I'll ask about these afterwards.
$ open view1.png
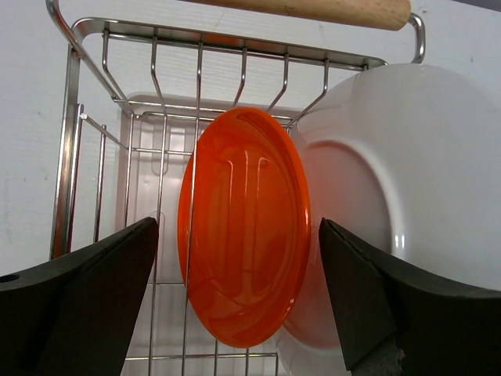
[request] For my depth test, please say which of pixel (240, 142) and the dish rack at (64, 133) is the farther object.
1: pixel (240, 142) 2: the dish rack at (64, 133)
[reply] 1
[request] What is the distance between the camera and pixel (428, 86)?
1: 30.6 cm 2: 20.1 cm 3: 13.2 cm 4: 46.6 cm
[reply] 3
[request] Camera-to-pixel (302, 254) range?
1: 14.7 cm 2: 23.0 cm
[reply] 1
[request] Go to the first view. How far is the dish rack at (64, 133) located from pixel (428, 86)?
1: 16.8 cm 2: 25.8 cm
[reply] 1
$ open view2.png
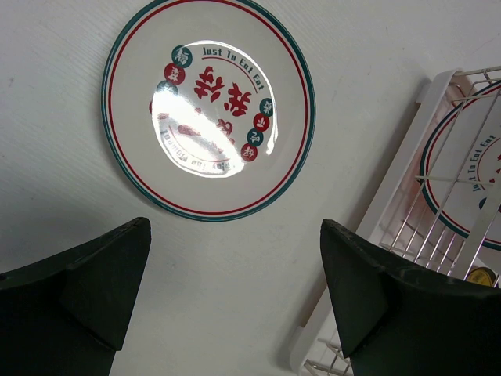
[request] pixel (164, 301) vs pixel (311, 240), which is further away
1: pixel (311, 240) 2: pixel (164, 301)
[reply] 1
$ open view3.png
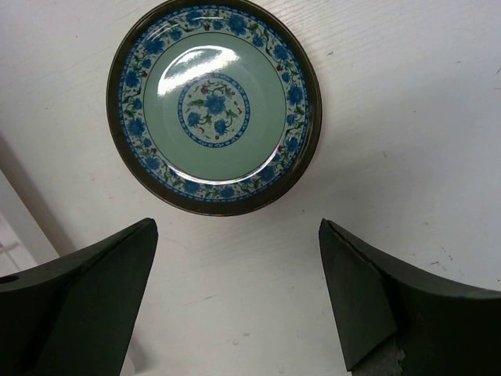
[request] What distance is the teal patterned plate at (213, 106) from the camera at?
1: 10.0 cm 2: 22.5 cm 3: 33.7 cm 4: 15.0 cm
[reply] 2
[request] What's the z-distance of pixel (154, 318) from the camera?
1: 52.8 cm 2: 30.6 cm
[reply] 2
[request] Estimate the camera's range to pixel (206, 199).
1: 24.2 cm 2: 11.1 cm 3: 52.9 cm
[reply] 1
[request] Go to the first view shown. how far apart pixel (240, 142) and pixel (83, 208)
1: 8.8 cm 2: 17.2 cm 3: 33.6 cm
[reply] 2
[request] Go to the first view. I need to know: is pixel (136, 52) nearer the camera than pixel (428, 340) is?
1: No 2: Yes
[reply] 1
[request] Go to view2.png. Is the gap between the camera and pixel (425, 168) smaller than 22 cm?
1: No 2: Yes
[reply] 1
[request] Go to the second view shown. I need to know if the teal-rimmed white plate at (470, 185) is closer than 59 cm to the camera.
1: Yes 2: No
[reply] 1
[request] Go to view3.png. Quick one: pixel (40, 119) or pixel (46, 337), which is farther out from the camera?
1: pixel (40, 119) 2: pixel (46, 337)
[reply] 1
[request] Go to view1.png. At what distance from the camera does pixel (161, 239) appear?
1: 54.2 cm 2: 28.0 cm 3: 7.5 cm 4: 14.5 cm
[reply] 2
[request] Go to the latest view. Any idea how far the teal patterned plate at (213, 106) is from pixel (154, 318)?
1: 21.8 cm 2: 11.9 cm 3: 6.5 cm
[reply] 1
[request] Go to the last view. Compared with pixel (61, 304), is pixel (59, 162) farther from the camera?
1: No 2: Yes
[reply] 2
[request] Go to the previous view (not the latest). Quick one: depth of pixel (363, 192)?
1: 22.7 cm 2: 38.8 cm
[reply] 2
